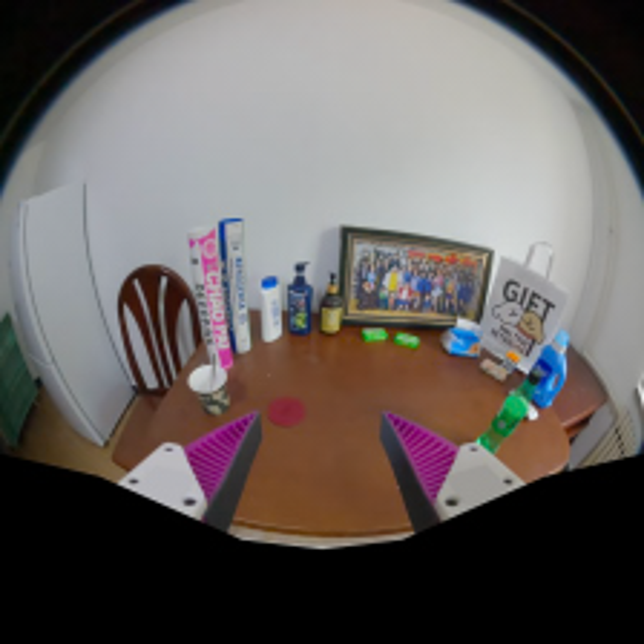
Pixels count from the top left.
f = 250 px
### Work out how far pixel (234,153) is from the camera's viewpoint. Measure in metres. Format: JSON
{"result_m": 0.699}

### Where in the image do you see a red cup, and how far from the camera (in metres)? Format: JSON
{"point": null, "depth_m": null}

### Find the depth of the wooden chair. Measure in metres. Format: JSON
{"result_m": 0.871}

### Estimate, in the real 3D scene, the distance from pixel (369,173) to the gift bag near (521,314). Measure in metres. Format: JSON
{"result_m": 0.724}

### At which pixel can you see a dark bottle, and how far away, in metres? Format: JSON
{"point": [300, 300], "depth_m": 0.785}

